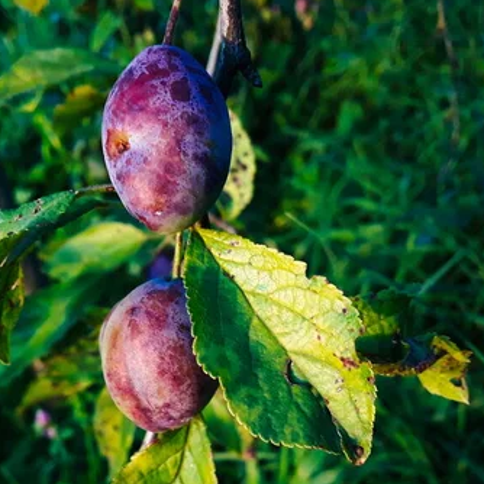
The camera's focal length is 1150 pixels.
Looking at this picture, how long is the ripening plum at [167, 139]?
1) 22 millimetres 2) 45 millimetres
2
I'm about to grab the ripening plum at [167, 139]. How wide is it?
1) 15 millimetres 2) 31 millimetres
2
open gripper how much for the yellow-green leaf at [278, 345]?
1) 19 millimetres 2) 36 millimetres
2
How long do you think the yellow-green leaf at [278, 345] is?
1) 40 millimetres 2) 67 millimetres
2
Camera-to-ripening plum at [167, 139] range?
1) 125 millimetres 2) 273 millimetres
2
